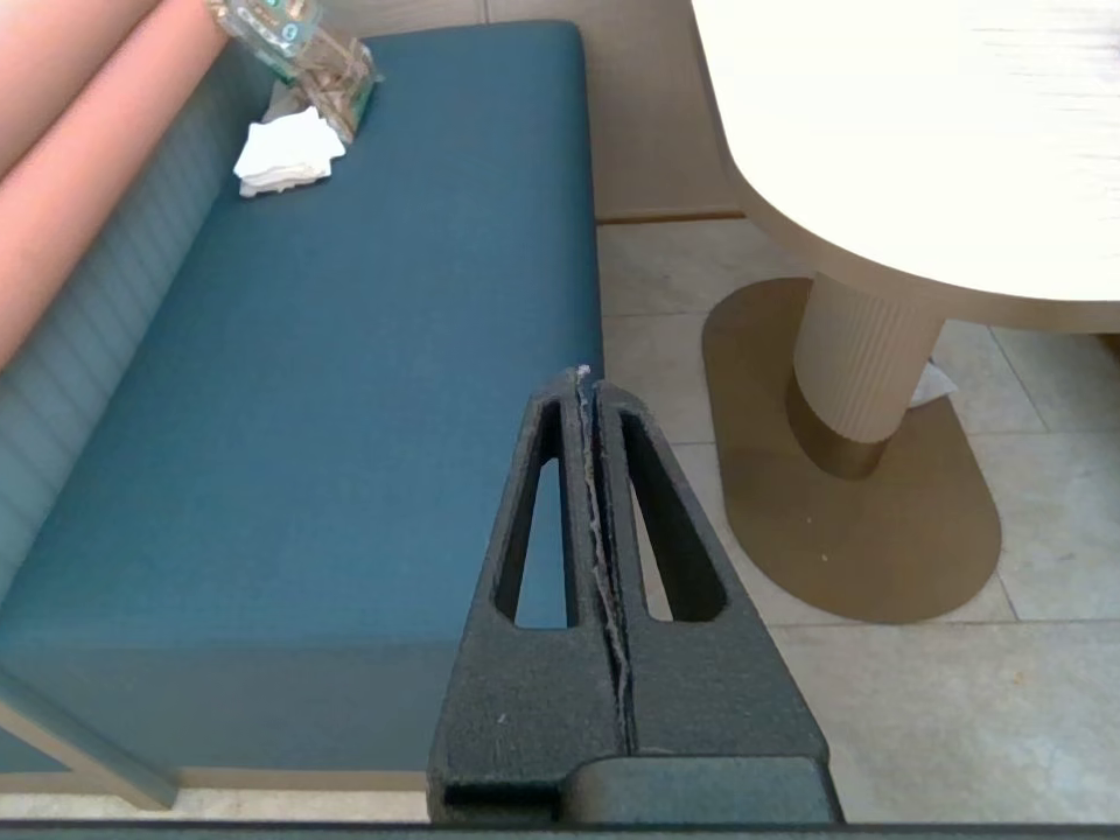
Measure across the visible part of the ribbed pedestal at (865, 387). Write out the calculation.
Actual size ≈ 16.9 cm
Edge pixels: (794, 364), (909, 402)
Apparent size = √((909 − 794)² + (402 − 364)²) = 121 px
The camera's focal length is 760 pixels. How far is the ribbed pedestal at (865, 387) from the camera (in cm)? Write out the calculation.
Distance = focal length × actual size ÷ apparent size = 760 × 16.9 ÷ 121 = 106.1 cm
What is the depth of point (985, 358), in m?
1.366
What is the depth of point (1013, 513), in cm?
116.3
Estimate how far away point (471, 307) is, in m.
0.803
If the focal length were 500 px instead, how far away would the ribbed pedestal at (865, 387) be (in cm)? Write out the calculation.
Distance = focal length × actual size ÷ apparent size = 500 × 16.9 ÷ 121 = 69.8 cm
